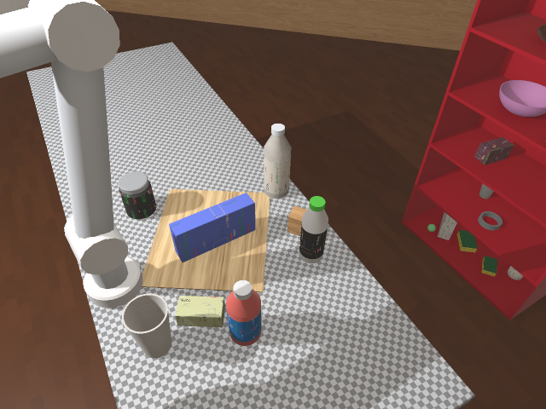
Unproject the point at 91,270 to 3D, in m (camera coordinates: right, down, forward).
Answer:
(-0.312, 0.114, 0.722)

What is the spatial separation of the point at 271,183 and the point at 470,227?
48.23 inches

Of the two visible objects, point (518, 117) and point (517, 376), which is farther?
point (517, 376)

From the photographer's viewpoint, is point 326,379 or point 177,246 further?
point 177,246

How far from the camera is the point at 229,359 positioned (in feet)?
2.441

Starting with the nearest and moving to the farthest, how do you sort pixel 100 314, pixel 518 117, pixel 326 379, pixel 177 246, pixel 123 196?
1. pixel 326 379
2. pixel 100 314
3. pixel 177 246
4. pixel 123 196
5. pixel 518 117

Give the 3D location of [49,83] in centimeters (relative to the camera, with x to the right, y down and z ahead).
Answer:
(-75.6, -41.1, 141.7)

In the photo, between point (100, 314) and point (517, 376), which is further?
point (517, 376)

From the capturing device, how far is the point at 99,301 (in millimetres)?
791

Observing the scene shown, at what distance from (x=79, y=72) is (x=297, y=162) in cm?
208.1

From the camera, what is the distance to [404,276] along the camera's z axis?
6.499 feet

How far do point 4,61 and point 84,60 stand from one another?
0.083 meters

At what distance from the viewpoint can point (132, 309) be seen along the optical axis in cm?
70.6

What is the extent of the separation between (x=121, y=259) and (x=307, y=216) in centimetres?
35.3

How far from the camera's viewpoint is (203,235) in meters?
0.870

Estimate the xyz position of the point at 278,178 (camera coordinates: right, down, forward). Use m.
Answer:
(0.013, -0.061, 0.985)

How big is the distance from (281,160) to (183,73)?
2.362 feet

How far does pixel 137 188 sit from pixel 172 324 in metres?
0.307

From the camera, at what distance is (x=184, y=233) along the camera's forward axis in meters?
0.834

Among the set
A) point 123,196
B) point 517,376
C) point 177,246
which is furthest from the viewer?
point 517,376

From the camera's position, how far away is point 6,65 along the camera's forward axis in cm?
47.9

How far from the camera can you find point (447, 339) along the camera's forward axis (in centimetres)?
175.7

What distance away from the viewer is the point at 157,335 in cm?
68.1
